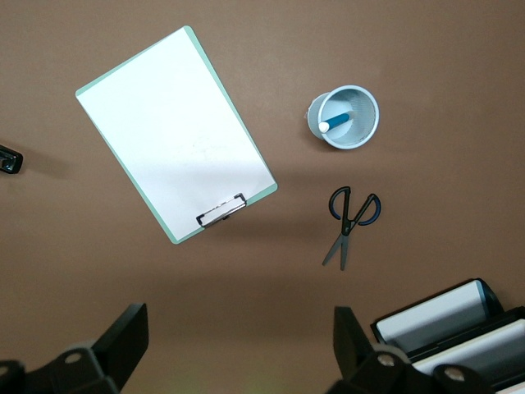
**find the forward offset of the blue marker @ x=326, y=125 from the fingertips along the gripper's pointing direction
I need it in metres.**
0.29

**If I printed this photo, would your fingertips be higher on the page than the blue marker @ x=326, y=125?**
no

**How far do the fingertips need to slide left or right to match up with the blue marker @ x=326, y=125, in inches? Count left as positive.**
-4

